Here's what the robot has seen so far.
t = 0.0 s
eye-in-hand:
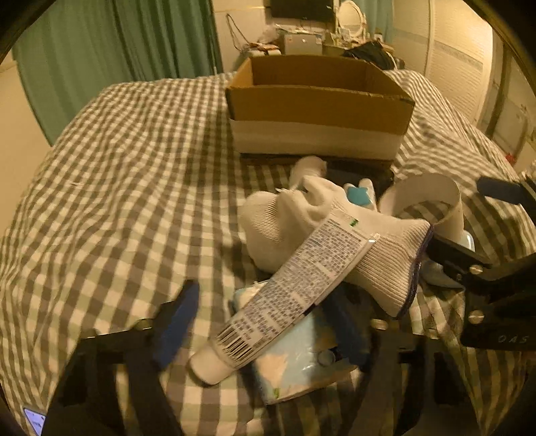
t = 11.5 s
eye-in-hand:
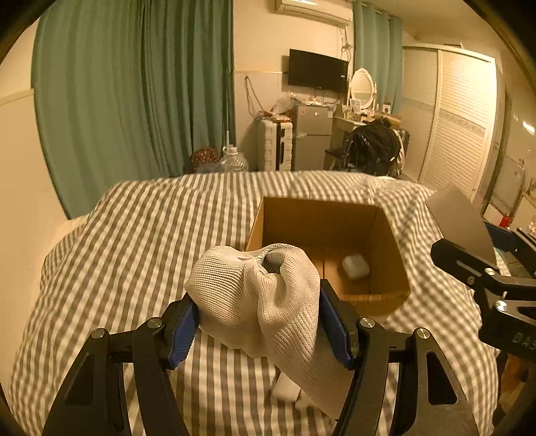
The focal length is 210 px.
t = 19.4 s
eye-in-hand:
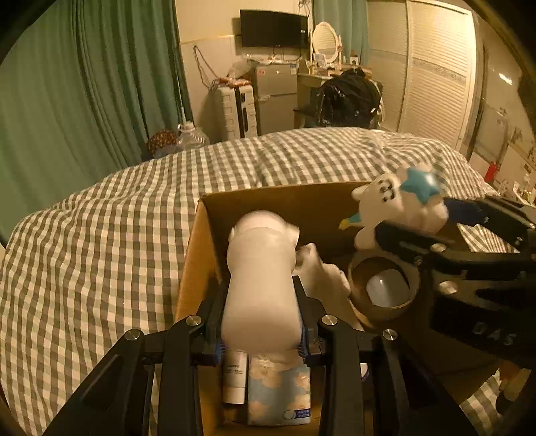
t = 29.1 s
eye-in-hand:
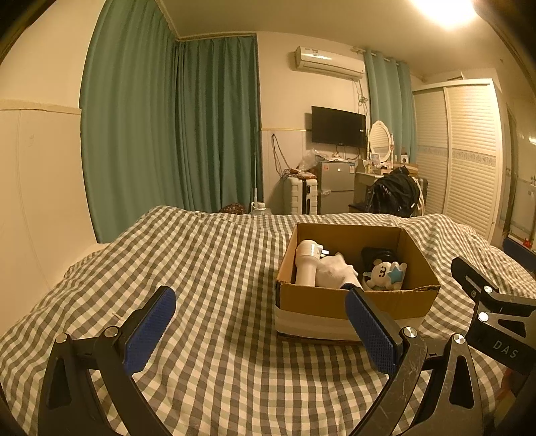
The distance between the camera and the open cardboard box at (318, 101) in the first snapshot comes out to 18 cm.
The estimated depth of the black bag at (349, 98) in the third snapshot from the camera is 97 cm.
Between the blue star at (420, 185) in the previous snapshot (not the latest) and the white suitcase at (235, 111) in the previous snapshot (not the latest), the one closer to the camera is the blue star.
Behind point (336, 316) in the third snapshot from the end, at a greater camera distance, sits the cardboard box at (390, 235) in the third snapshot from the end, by 20 cm.
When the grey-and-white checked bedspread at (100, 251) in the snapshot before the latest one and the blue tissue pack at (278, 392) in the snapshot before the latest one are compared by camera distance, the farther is the grey-and-white checked bedspread.
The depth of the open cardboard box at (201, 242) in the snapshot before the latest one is 15 cm.
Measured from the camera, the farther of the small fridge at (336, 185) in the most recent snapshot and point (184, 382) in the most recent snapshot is the small fridge at (336, 185) in the most recent snapshot.
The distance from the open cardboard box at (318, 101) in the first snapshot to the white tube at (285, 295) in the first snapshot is 19 cm.
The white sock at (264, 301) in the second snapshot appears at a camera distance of 9 cm.
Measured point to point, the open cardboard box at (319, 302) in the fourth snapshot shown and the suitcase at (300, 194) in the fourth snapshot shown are 178 cm apart.
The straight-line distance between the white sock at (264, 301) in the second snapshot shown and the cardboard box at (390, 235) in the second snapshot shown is 28 cm.
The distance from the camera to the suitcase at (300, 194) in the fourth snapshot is 193 cm.
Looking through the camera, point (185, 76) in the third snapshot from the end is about 162 cm away.
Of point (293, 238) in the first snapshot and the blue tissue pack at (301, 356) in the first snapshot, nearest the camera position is the blue tissue pack at (301, 356) in the first snapshot.
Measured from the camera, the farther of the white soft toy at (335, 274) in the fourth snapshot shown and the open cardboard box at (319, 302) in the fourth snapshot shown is the white soft toy.
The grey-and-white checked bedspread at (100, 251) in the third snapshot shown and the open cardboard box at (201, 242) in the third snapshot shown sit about 15 cm from each other.
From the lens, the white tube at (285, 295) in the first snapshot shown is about 9 cm away.
